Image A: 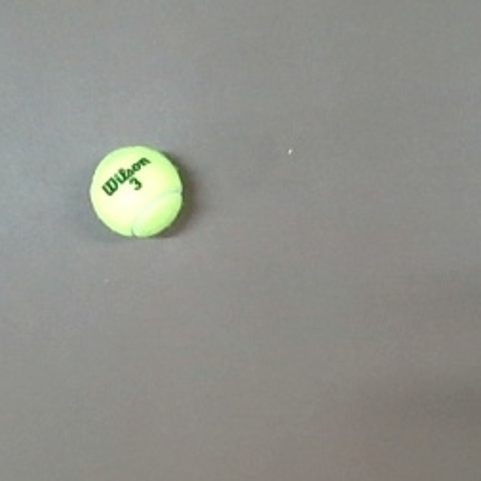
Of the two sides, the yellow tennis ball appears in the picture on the left.
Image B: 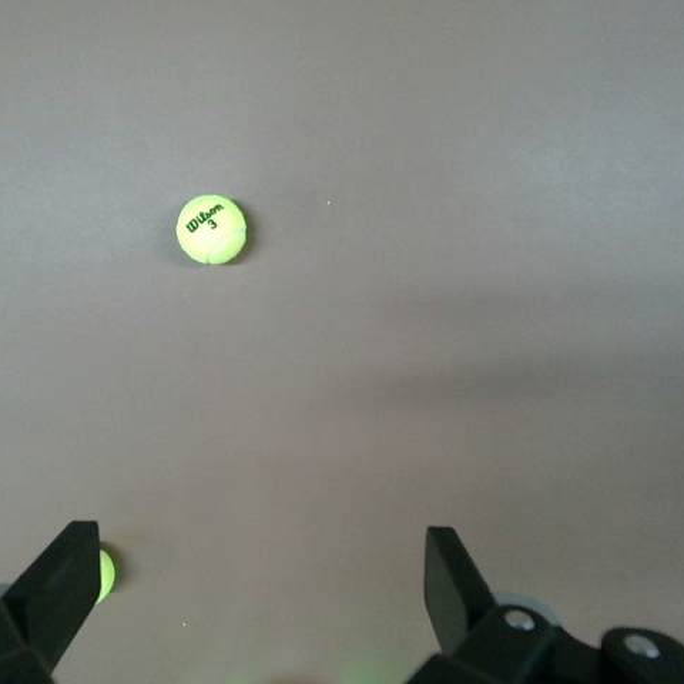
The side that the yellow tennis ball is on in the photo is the left.
